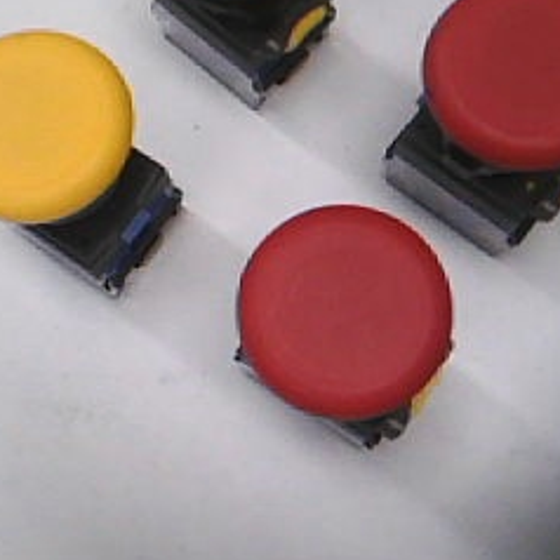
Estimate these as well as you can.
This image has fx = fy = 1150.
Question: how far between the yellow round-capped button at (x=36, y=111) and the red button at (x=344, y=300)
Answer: around 2.6 inches

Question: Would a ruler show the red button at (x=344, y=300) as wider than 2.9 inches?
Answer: nope

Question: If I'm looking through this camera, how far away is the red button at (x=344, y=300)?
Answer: around 8.0 inches

